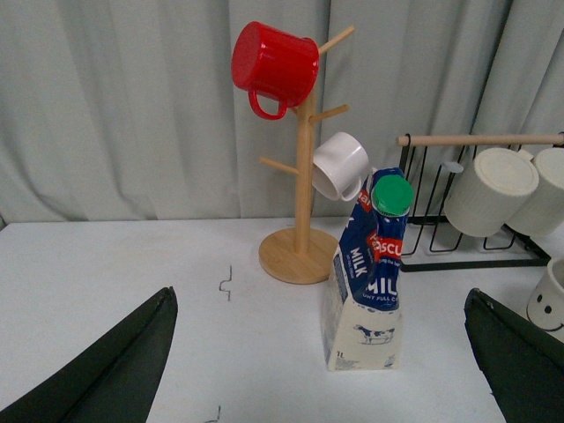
Q: Tell me the distance from the viewpoint to the spot at pixel (334, 97). I need it in mm. Leave out the unit.
A: 473
Q: Could you estimate how far the spot at pixel (205, 246) is from the camera, in mm? Leave out the unit.
A: 551
Q: I'd like to know which is nearer the camera: the spot at pixel (307, 108) or the spot at pixel (278, 290).
A: spot at pixel (307, 108)
